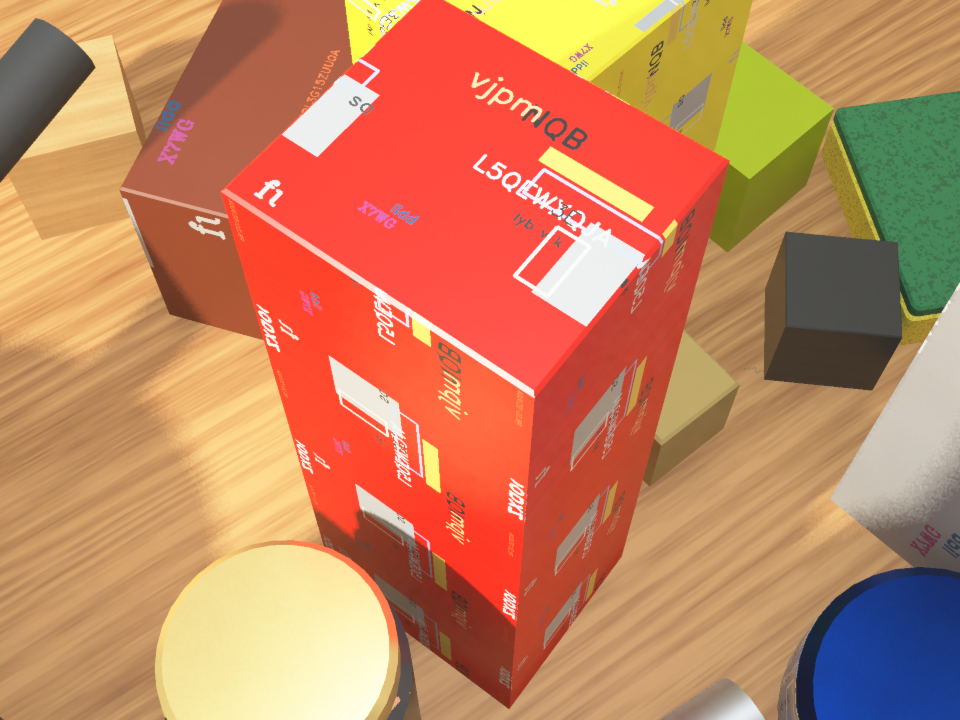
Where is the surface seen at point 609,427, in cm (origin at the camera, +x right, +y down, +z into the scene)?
(2.9, 1.5, 29.1)

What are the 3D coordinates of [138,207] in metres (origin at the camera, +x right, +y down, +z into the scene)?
(-0.109, -0.048, 0.415)

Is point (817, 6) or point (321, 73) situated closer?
point (321, 73)

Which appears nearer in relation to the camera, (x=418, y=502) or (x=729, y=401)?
(x=418, y=502)

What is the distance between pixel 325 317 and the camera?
10.06 inches

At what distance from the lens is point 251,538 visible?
0.435 m

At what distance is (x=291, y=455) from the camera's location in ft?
1.475

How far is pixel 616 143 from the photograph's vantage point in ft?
0.808

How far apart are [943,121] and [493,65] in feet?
0.944

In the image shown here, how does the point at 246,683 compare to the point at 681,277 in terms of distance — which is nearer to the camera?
the point at 681,277

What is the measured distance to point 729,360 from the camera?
0.468 metres

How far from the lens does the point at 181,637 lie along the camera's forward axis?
1.004 feet

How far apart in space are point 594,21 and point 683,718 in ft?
0.658

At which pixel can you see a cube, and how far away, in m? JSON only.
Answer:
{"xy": [832, 311], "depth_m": 0.433}

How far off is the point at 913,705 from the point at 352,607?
172 mm

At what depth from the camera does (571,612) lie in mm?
404

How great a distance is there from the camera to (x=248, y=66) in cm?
43.2
